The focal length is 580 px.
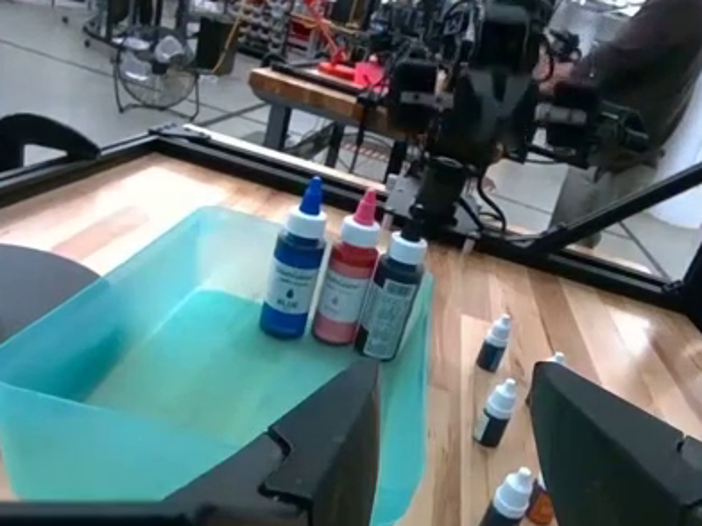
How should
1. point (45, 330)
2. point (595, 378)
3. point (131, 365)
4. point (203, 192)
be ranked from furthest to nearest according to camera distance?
point (203, 192), point (595, 378), point (131, 365), point (45, 330)

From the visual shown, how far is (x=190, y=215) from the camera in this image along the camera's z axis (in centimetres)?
44.1

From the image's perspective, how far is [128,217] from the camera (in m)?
0.593

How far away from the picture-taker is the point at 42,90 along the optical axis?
3.047 metres

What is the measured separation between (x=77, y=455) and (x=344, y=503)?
0.211 metres

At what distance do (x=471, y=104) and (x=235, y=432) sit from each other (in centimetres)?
33.6

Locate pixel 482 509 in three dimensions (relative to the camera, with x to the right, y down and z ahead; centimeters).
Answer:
(7.8, 14.7, 33.2)

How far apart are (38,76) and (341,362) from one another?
3.423m

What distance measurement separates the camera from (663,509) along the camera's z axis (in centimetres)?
5.8

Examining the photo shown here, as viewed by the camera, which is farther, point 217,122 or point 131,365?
point 217,122

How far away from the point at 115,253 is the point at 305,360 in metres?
0.207

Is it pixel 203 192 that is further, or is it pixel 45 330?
pixel 203 192

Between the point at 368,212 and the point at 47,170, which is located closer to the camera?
the point at 368,212

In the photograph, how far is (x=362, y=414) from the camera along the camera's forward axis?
0.081m

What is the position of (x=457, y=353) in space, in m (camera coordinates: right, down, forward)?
(0.094, 0.079, 0.498)

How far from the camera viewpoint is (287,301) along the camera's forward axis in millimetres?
435

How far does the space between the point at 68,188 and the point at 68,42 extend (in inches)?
150.18

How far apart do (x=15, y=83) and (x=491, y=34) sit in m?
3.115

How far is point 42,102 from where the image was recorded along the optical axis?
111.80 inches

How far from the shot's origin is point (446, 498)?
13.15 inches

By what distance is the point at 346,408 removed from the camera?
8.2cm

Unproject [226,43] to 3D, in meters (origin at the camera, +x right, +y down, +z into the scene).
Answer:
(-0.683, -1.225, 3.393)

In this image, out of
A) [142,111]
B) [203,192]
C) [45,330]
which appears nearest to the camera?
[45,330]
